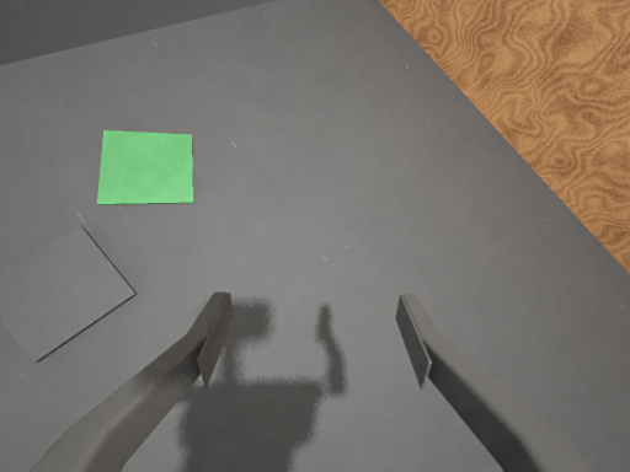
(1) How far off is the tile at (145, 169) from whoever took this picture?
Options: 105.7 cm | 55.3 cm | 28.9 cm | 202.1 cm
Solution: 28.9 cm
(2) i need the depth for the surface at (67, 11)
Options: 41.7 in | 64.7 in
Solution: 41.7 in
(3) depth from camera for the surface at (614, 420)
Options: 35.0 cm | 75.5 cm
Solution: 35.0 cm
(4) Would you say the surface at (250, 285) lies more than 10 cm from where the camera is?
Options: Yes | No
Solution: Yes
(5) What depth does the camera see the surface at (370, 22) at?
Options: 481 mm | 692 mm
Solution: 481 mm
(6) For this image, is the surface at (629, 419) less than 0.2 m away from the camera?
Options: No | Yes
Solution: No
